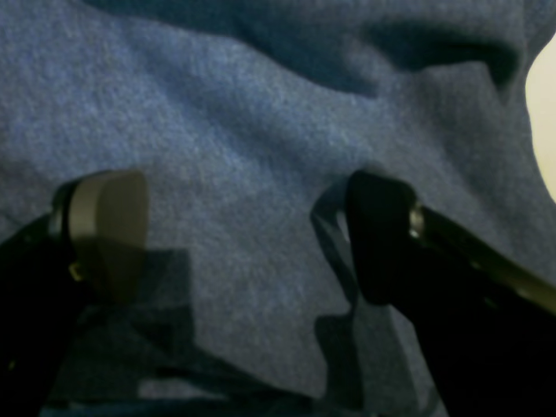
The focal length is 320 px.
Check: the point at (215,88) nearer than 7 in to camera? Yes
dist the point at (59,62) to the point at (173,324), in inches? 3.2 in
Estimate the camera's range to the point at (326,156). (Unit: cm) 9.5 cm
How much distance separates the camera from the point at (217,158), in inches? 3.7 in
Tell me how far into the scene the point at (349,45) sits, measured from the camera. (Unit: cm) 11.5 cm
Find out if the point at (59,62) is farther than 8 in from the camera No
